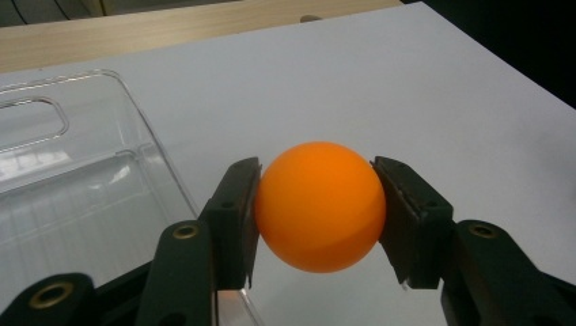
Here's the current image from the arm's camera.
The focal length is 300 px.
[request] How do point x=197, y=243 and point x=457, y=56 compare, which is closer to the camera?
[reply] point x=197, y=243
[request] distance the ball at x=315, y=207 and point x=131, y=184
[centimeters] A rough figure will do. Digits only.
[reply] 20
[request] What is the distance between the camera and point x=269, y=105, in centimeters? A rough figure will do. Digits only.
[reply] 30
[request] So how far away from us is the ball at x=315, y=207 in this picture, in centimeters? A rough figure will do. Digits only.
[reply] 7
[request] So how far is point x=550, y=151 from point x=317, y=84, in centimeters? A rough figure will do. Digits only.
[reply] 31
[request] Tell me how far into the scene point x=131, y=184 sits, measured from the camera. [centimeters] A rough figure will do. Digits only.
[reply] 22
